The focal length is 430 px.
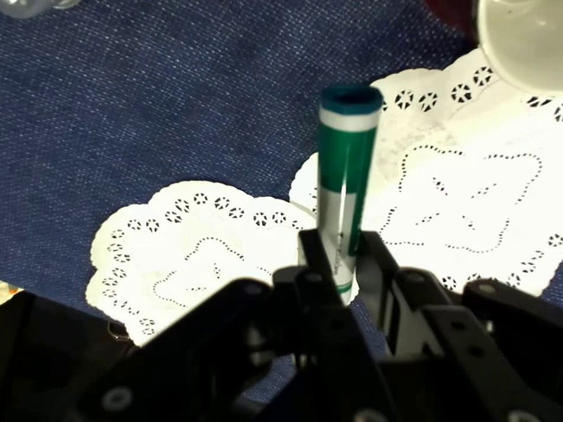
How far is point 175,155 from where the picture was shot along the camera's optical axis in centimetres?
31.2

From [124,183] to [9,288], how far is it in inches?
13.07

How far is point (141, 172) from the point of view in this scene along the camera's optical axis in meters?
0.32

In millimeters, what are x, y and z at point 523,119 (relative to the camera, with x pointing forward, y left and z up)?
(304, -165, 62)

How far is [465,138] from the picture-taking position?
1.024 feet

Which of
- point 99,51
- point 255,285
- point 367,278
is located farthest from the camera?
point 99,51

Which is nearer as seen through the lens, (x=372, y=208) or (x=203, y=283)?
(x=372, y=208)

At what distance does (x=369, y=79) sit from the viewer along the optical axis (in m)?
0.28

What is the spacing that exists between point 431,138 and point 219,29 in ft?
0.54

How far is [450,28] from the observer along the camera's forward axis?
0.26m

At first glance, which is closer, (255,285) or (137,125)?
(255,285)

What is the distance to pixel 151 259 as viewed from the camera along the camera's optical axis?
14.87 inches

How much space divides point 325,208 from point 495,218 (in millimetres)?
259

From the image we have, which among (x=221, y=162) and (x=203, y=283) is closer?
(x=221, y=162)

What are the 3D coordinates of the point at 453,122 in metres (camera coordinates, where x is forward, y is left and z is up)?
(0.304, -0.118, 0.061)

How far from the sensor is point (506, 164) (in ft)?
1.07

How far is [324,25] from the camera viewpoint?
10.20 inches

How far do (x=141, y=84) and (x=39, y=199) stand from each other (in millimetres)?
136

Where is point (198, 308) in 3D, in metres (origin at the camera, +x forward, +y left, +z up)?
(0.111, 0.022, -0.025)

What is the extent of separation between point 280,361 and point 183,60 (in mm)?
351

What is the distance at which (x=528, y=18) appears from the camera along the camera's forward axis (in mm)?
237

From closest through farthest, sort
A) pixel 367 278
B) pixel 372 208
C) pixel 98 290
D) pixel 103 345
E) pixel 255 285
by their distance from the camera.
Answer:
pixel 255 285 → pixel 367 278 → pixel 372 208 → pixel 98 290 → pixel 103 345

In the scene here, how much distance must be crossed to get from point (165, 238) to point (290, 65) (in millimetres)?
180
